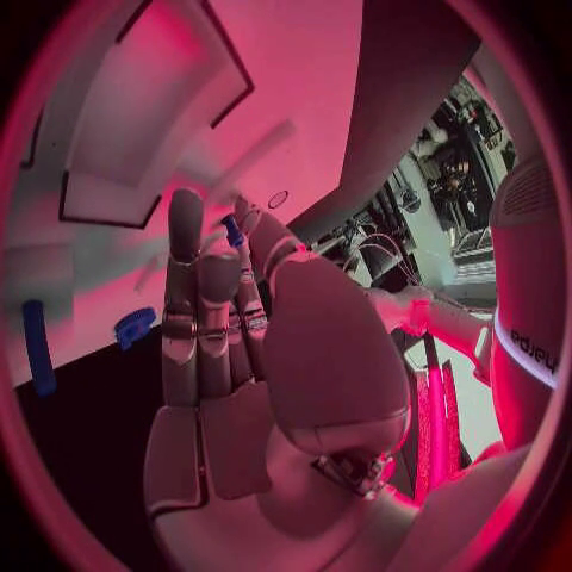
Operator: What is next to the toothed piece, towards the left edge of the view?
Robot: A long blue rounded bar
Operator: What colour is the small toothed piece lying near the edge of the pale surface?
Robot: Blue
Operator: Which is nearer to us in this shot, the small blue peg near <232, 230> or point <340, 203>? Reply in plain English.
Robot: The small blue peg near <232, 230> and point <340, 203> differ in depth, and the closer of them is the small blue peg near <232, 230>.
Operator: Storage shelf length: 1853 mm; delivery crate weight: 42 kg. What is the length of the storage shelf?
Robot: The storage shelf is 1853 mm long.
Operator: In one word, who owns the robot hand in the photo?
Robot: Can't tell from the photo.
